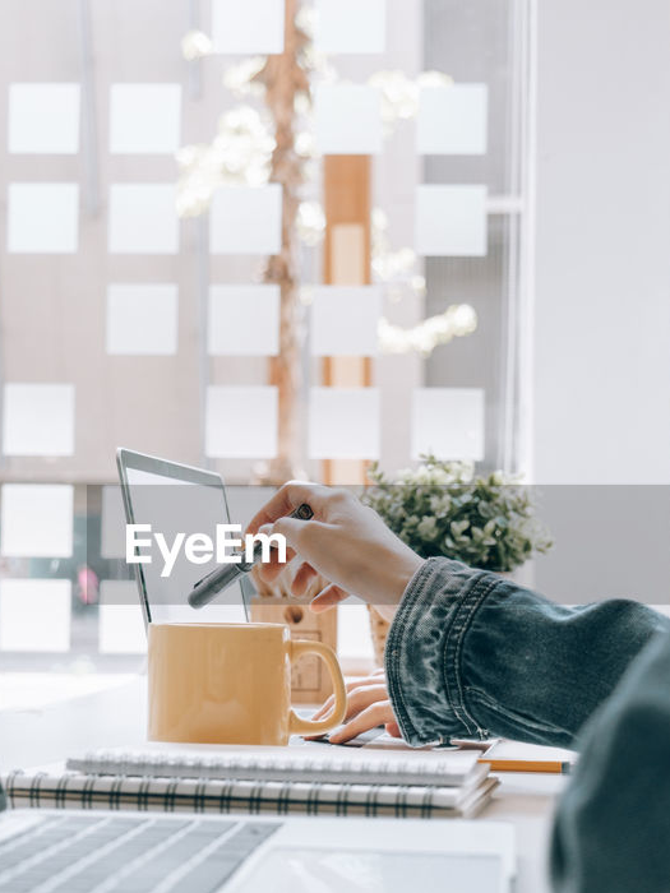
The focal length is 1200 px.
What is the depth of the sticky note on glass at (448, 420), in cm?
203.3
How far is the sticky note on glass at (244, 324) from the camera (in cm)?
204.1
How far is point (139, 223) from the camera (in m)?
2.053
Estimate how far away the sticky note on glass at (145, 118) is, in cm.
204.9
